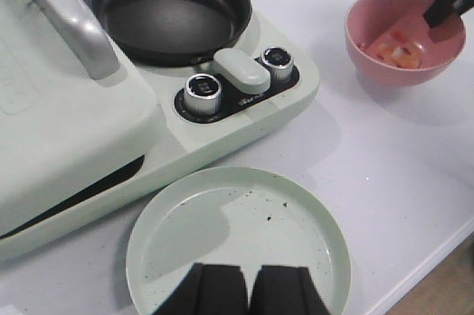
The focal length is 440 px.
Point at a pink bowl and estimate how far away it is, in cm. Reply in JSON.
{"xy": [372, 18], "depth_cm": 53.5}
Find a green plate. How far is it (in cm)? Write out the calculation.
Location: (249, 218)
Edge pixels: (129, 242), (345, 243)
Apparent span = sqrt((345 - 129)^2 + (243 - 242)^2) = 216 px
Physical span: about 18.4 cm
Depth = focal length * physical span / apparent span = 440 * 18.4 / 216 = 37.5 cm
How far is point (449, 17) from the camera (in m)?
0.496
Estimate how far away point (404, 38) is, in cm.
54.5
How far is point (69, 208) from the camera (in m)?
0.327
